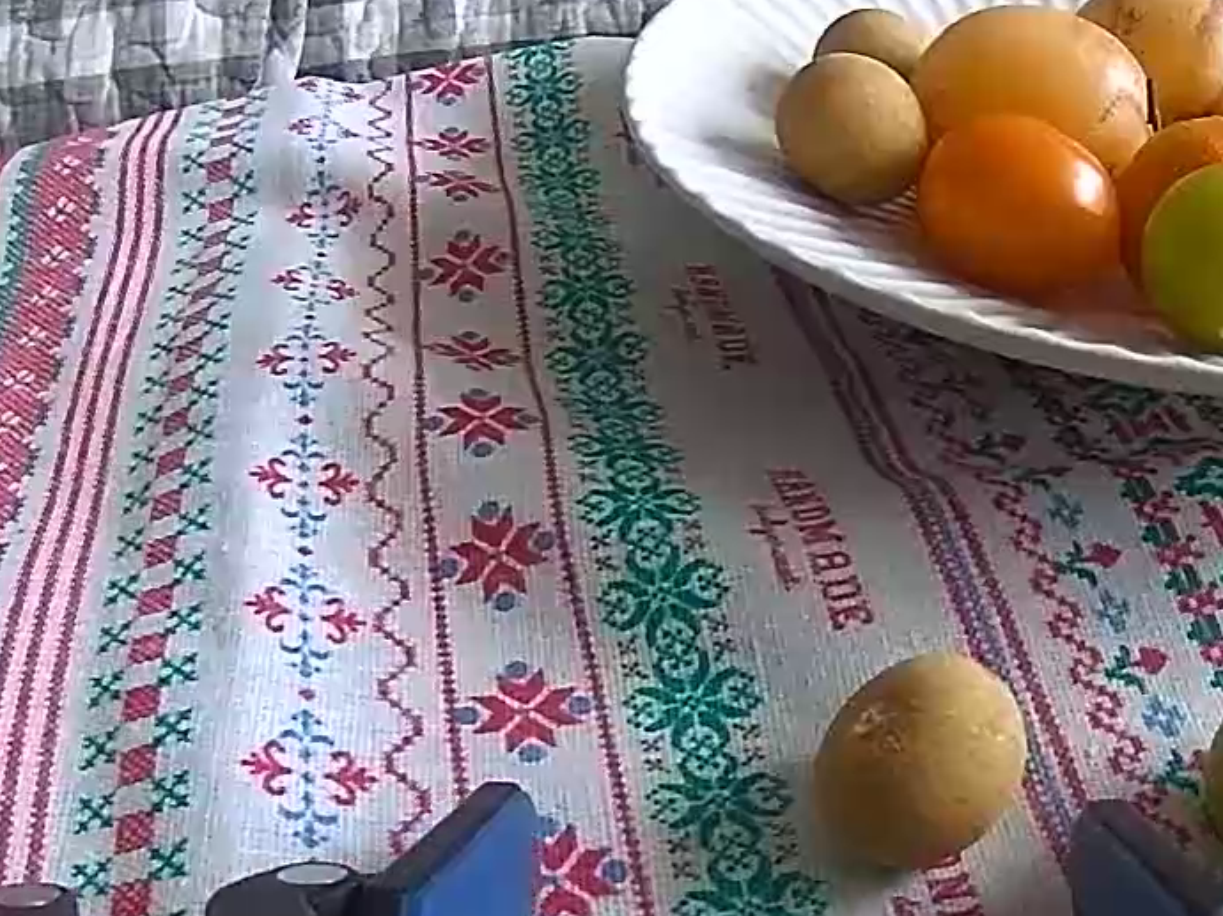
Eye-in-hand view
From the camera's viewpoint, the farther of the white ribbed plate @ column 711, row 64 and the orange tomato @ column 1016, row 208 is the white ribbed plate.
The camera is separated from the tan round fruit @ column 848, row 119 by 22.9 cm.
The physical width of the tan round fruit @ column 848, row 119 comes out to 2.7 cm.
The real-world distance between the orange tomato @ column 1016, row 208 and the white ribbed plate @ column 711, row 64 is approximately 8.4 cm.
